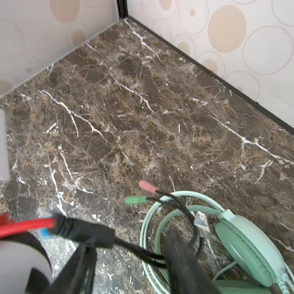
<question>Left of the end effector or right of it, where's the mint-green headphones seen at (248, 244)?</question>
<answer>Right</answer>
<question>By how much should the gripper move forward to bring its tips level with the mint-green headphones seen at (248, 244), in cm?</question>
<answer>9.5 centimeters</answer>
